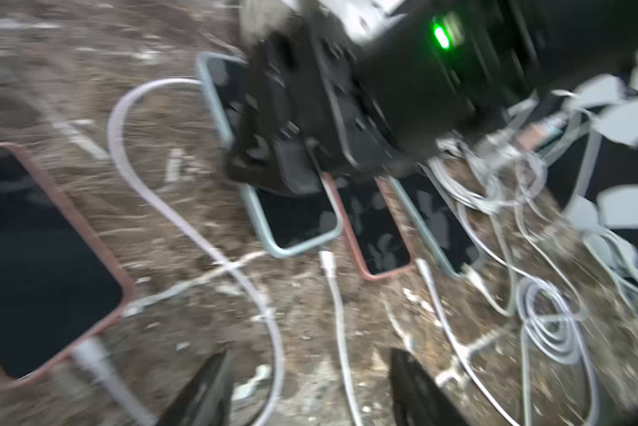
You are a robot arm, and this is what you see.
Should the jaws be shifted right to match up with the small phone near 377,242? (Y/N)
Y
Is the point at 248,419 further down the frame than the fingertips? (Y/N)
Y
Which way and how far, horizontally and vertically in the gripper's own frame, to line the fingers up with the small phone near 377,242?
7.3 cm to the right / 8.7 cm down
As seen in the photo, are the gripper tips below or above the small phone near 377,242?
below
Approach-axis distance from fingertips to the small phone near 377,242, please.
around 19.4 cm
